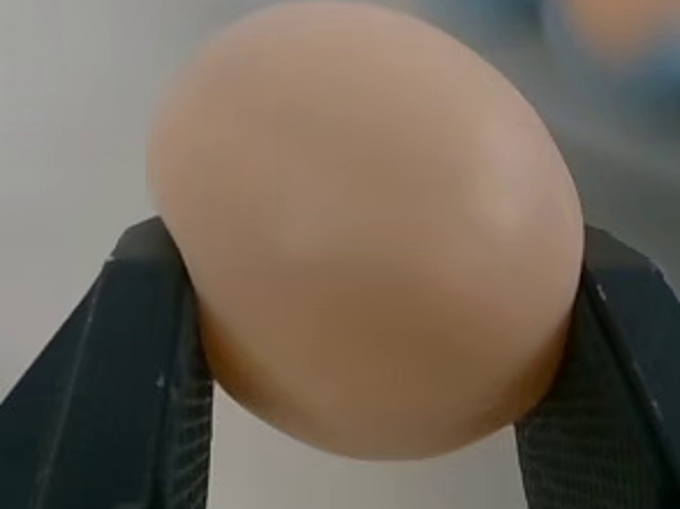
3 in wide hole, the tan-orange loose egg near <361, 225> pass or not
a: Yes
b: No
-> a
